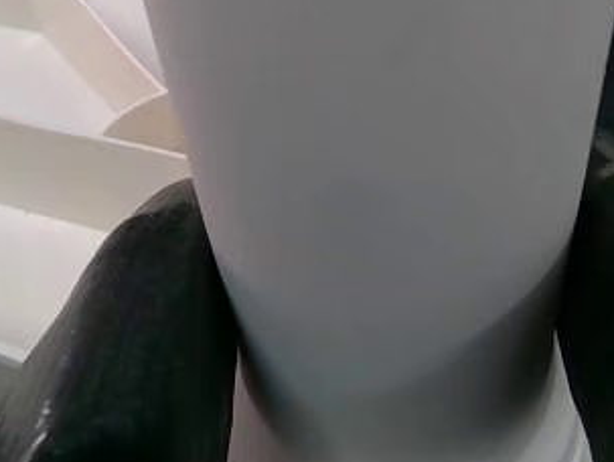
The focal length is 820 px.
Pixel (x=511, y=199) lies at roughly 6.2 cm from the camera.
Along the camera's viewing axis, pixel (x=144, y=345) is 6.2 cm out.
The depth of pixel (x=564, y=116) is 6.0 cm.
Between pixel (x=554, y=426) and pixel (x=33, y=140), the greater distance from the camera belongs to pixel (x=33, y=140).
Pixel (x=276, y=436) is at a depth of 8.4 cm.
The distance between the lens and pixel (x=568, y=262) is 7.4 cm.
